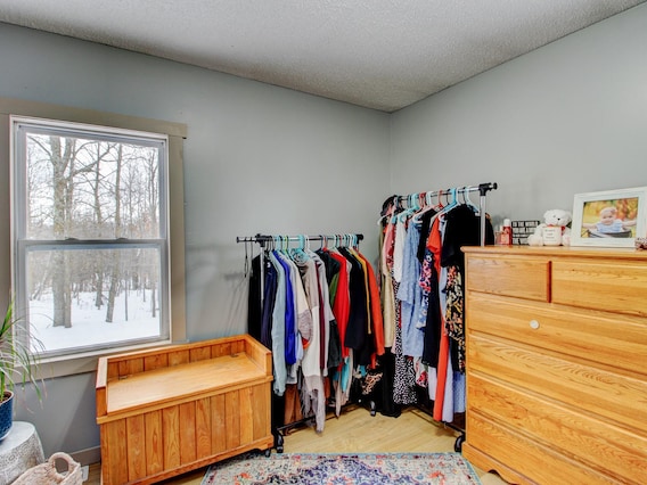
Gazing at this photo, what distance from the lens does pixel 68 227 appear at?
2132mm

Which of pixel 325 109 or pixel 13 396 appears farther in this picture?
pixel 325 109

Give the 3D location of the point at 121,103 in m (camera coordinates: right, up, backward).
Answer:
(-1.26, 0.87, -2.21)

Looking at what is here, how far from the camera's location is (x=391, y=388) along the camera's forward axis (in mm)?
2648

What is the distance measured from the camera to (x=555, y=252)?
1631mm

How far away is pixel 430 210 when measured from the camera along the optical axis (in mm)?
2407

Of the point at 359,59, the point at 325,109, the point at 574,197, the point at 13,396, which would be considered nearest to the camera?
the point at 13,396

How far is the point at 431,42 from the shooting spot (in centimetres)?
214

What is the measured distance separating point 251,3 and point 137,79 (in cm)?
96

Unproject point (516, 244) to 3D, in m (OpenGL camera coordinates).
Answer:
(1.27, -0.01, -2.29)

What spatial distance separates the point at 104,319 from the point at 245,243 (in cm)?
101

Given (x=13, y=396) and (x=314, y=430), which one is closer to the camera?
(x=13, y=396)

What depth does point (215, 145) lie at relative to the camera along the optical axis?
98.8 inches

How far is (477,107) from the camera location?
8.46 feet

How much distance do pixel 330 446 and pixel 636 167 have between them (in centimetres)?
237

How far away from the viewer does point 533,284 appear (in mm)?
1729

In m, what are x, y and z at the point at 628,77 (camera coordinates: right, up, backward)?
(1.60, 0.87, -1.82)

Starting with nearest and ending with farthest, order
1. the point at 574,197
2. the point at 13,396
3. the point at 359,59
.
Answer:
1. the point at 13,396
2. the point at 574,197
3. the point at 359,59

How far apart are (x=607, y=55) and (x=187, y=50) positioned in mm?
2444

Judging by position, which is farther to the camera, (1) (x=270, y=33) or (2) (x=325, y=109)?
(2) (x=325, y=109)

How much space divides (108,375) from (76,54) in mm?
1922

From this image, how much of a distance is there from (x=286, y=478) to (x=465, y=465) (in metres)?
1.04

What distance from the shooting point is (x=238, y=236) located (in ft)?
8.51
